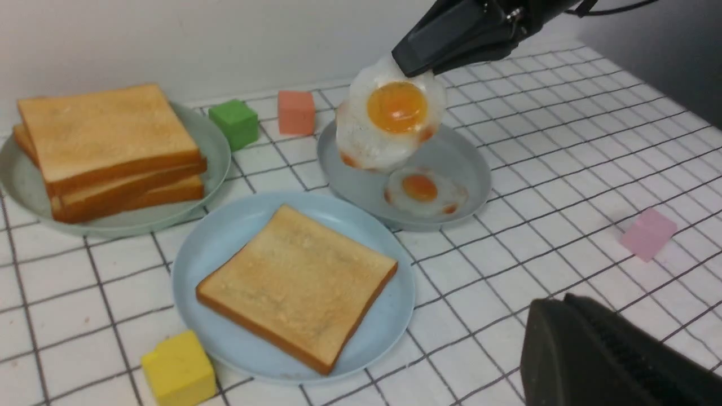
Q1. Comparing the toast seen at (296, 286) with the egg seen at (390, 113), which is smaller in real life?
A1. The egg.

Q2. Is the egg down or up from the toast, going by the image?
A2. Up.

